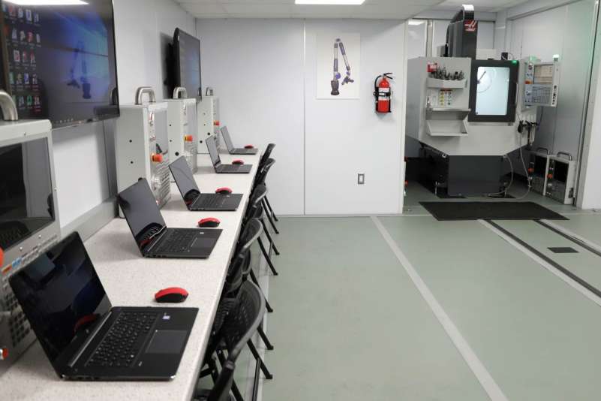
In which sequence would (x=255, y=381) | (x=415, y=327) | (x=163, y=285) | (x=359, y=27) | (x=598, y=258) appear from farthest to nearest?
(x=359, y=27) > (x=598, y=258) > (x=415, y=327) > (x=255, y=381) > (x=163, y=285)

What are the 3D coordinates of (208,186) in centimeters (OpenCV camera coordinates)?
(-70, -10, 378)

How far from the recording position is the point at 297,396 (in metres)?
2.52

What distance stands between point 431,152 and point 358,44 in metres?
2.42

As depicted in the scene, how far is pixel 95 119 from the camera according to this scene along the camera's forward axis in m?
2.48

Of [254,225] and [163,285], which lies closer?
[163,285]

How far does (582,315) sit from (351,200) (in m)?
2.97

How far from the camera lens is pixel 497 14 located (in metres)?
8.93

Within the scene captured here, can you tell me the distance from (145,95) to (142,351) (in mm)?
2430

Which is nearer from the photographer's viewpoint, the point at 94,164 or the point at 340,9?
the point at 94,164

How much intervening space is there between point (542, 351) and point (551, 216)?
333cm

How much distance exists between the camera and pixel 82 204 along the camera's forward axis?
101 inches

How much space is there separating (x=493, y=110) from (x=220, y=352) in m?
5.52

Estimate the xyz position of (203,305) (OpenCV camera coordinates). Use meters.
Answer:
(-0.34, 0.37, 1.77)

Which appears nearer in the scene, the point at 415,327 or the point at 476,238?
the point at 415,327

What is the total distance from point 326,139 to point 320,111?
1.07 feet

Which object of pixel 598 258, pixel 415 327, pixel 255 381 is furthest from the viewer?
pixel 598 258

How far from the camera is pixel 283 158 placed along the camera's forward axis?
5859 millimetres

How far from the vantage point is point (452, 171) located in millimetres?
6793

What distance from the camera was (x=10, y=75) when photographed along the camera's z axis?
1.73m

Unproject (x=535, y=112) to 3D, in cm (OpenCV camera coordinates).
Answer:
(308, -115, 656)

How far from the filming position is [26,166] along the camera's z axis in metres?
1.48

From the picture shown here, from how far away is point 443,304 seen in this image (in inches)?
140
